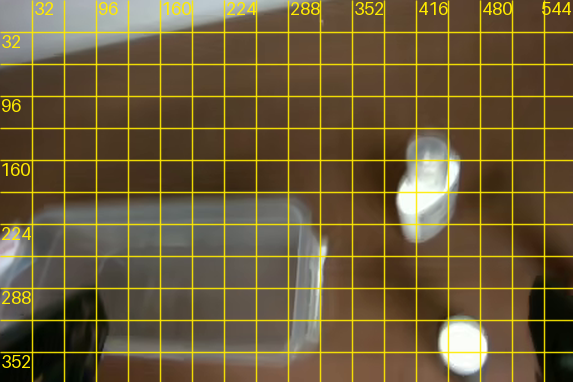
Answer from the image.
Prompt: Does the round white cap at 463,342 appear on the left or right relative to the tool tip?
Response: right

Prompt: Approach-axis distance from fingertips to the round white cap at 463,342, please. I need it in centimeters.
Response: approx. 11.3 centimetres

